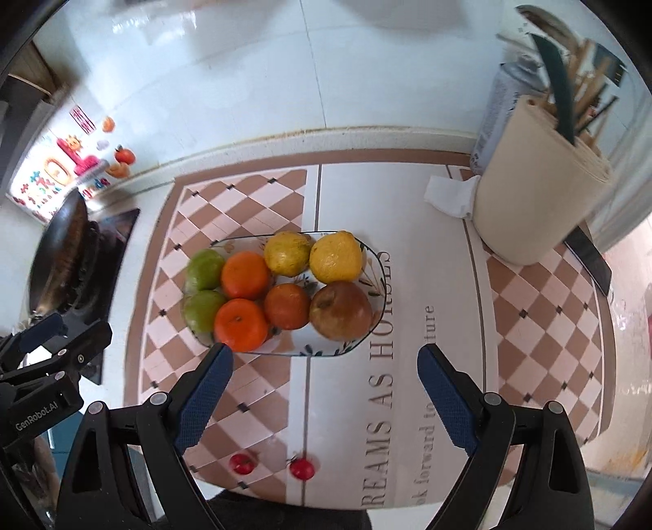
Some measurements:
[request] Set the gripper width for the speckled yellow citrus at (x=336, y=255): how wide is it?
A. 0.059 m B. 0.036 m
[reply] A
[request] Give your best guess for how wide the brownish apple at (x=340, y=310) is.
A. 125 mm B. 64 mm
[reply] B
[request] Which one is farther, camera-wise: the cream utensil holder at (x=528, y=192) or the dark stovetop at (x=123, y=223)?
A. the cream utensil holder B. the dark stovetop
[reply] B
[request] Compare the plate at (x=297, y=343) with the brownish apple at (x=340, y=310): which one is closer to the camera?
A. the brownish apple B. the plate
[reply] A
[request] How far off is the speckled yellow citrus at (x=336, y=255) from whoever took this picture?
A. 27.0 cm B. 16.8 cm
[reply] A
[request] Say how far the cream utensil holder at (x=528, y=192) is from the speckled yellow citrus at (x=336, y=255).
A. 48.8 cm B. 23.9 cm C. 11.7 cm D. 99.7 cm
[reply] B
